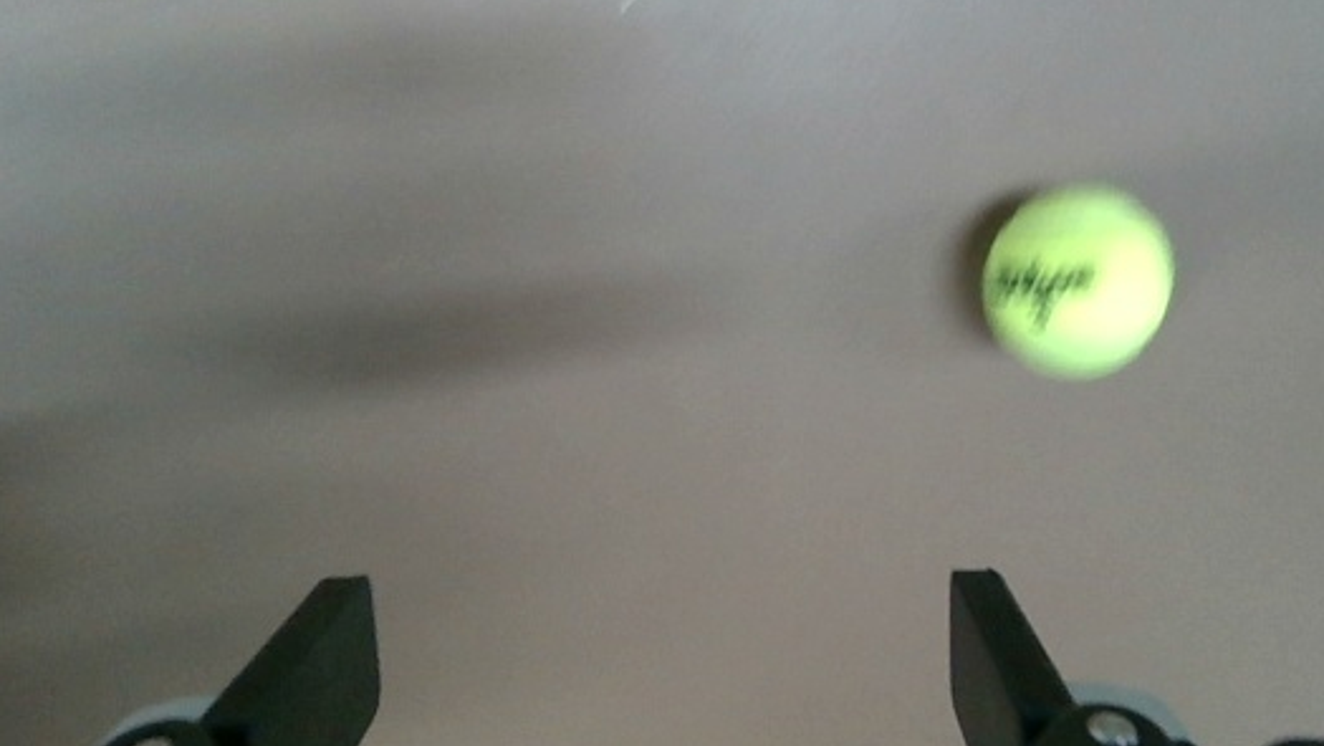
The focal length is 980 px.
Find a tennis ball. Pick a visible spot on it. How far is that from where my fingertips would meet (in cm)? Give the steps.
Where the fingertips would meet: at (664, 590), depth ≈ 16.4 cm
Tennis ball: at (1080, 266), depth ≈ 34.3 cm
Ahead = object depth - fingertip depth = 34.3 - 16.4 = 17.9 cm
Right of the fingertips ≈ 13.4 cm
Down from the fingertips ≈ -4.8 cm
Total distance = √(ahead² + right² + down²) = √(17.9² + 13.4² + (-4.8)²) = 22.9 cm
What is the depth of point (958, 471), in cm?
41.9
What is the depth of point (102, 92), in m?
0.35
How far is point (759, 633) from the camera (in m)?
0.42
